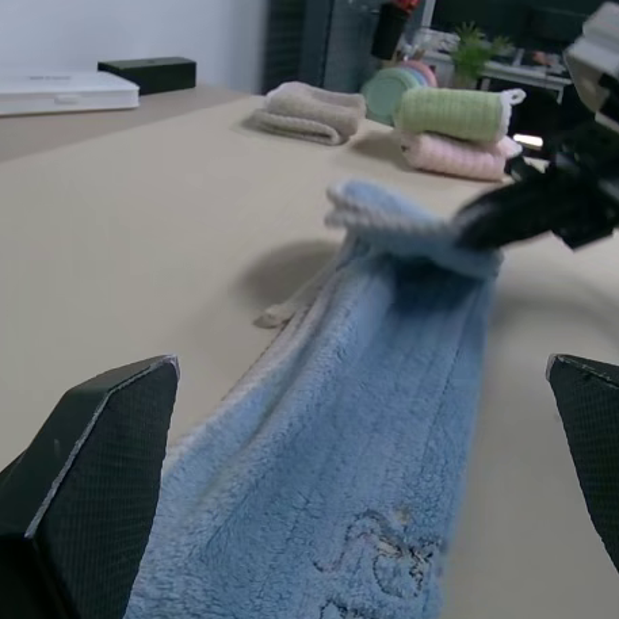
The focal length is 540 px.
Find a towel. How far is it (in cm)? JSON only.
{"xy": [297, 109], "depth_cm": 65.6}
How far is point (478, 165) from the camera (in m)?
0.615
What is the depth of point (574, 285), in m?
0.398
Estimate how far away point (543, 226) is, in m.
0.298
